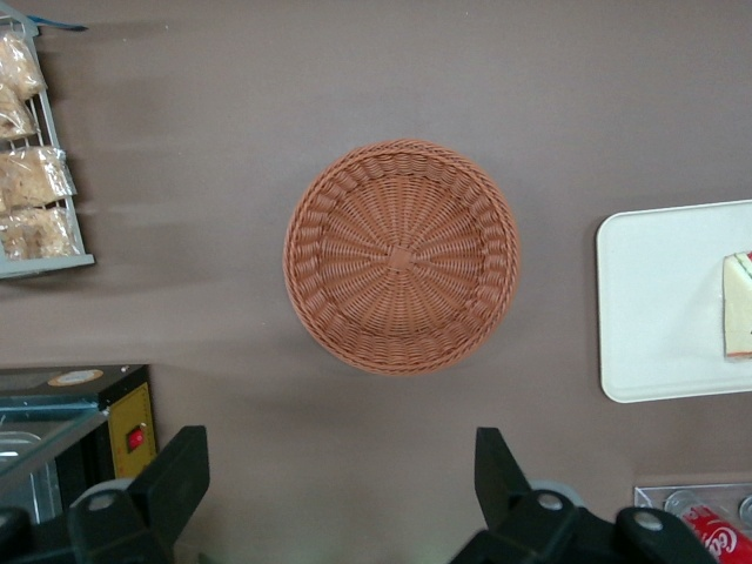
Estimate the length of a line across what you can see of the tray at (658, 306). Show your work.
Real size ≈ 26.6 cm
Opposite edges: (672, 208), (679, 397)
Size in pixels = √((679 − 672)² + (397 − 208)²) = 189 px
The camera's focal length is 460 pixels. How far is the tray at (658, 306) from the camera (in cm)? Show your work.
Distance = focal length × real size / size in pixels = 460 × 26.6 / 189 = 64.7 cm
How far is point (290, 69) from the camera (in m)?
0.59
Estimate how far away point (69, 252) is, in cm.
59.0
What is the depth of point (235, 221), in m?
0.62
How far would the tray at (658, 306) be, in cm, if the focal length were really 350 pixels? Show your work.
Distance = focal length × real size / size in pixels = 350 × 26.6 / 189 = 49.3 cm
